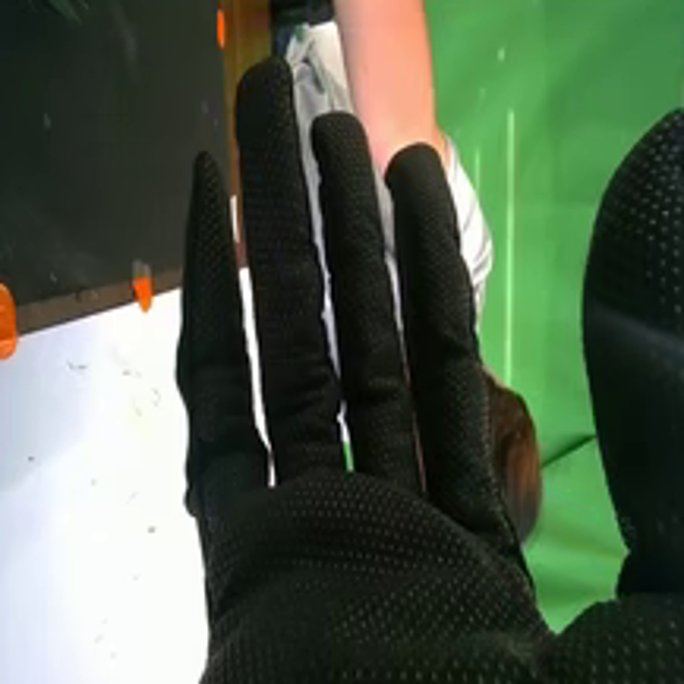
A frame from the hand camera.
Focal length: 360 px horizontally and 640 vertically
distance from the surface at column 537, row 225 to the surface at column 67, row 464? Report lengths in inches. The distance is about 49.9 inches.
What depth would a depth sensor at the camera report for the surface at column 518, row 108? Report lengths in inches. 45.0 inches from the camera.
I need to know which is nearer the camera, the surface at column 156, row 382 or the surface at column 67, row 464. It's the surface at column 67, row 464.
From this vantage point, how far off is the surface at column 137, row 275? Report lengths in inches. Depth: 8.9 inches.
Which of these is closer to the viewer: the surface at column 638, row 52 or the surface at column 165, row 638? I'd say the surface at column 165, row 638.
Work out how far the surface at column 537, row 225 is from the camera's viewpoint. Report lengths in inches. The surface at column 537, row 225 sits about 45.2 inches away.
